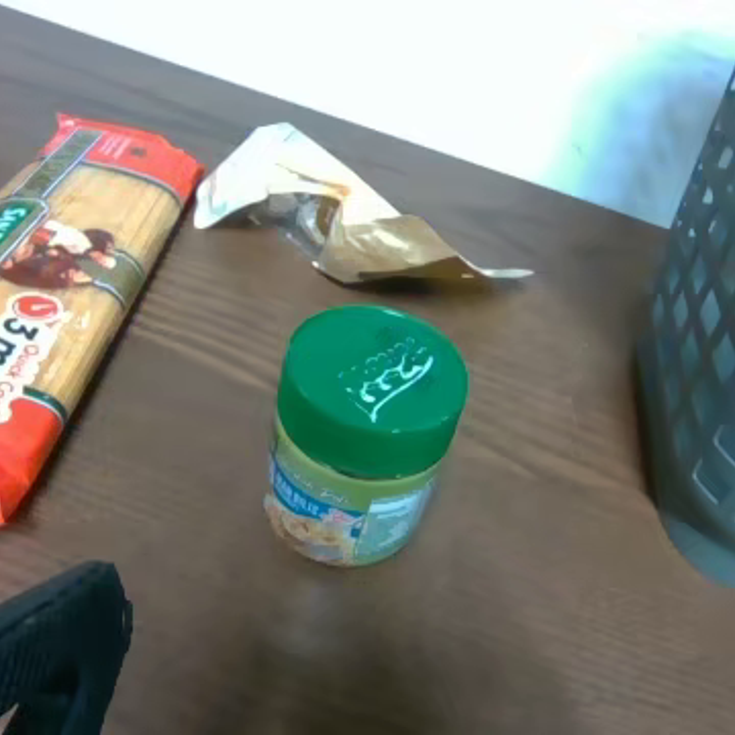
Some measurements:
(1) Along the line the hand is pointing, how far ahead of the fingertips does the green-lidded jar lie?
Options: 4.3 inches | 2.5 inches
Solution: 4.3 inches
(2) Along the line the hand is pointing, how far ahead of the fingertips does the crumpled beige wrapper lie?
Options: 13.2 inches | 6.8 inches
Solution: 13.2 inches
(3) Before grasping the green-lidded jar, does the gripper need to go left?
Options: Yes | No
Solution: Yes
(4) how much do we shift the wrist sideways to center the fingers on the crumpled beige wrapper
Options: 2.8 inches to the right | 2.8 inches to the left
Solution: 2.8 inches to the left
